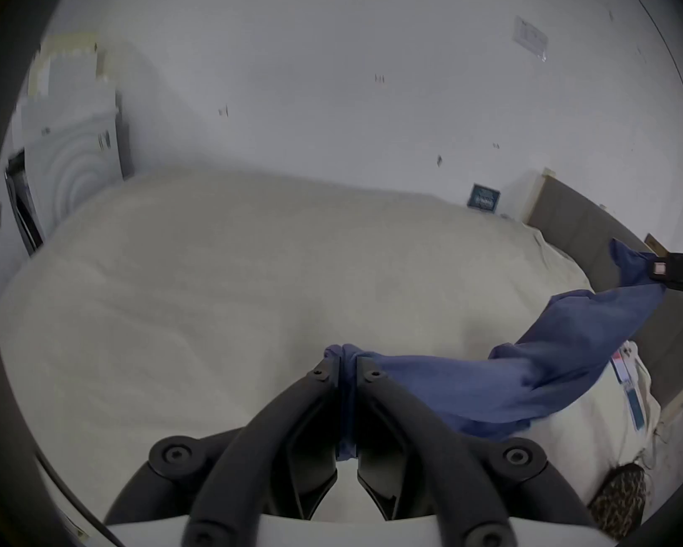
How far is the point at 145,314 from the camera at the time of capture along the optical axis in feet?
1.06

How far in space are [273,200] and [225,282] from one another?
0.39 metres

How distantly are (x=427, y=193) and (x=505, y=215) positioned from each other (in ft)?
1.61

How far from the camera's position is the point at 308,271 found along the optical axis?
1.571 feet

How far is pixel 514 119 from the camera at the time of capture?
0.75 metres

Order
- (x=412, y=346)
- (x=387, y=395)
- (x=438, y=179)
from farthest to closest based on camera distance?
(x=438, y=179) → (x=412, y=346) → (x=387, y=395)

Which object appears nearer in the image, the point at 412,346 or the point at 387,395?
the point at 387,395

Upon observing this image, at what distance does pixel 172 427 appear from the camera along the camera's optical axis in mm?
215

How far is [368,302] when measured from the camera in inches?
17.30

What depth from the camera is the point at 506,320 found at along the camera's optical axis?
44.8cm

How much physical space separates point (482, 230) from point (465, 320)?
545mm

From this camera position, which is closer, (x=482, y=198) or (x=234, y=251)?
(x=234, y=251)

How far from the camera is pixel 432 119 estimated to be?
81.0 centimetres

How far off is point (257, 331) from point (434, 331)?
1.010 feet

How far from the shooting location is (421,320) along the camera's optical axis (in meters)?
0.42

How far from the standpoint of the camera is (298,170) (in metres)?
0.97

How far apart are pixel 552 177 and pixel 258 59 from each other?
145.5 centimetres

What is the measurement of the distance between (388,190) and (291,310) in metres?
0.76

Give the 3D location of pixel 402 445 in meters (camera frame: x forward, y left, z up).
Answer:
(0.056, -0.017, -0.050)

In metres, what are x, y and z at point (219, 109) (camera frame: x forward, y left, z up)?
(0.774, 0.538, 0.697)

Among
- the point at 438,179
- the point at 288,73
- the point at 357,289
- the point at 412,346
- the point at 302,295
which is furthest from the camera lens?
the point at 438,179

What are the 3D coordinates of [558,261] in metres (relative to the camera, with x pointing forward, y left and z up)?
(0.684, -0.868, 0.028)

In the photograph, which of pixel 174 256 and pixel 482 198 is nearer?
pixel 174 256
